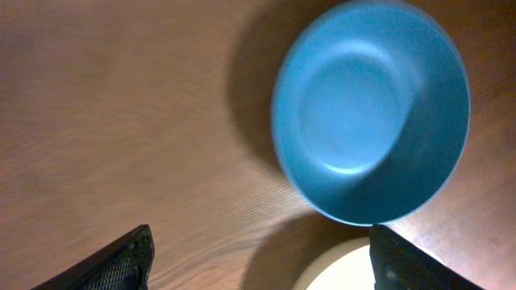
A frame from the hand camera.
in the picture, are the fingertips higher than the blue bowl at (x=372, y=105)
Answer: no
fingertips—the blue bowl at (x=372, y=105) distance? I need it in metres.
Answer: 0.243
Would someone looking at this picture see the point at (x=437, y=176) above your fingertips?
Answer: yes
